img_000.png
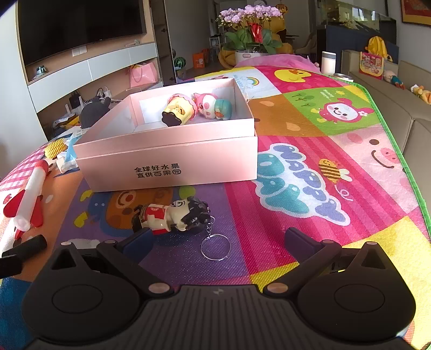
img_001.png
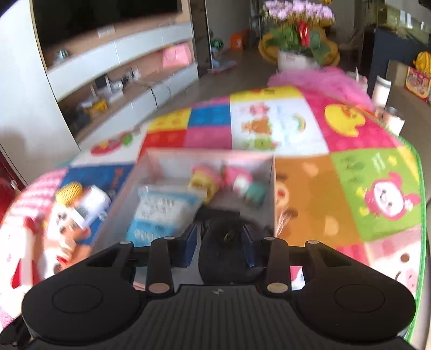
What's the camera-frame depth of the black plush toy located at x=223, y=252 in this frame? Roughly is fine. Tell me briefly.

Estimated at 17 centimeters.

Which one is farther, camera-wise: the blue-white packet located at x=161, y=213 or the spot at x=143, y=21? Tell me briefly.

The spot at x=143, y=21.

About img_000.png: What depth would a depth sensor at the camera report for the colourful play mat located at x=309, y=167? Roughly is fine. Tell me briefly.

It's roughly 23 centimeters from the lens.

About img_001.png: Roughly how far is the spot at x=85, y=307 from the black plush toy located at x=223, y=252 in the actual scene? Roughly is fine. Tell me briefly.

roughly 14 centimeters

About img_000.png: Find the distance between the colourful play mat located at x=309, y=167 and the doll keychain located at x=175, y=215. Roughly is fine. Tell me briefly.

Straight line: 17 centimeters.

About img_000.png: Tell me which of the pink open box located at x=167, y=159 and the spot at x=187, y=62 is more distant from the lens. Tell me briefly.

The spot at x=187, y=62 lies farther out.

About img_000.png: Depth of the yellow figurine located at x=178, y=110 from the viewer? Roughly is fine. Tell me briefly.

Looks like 30 centimeters.

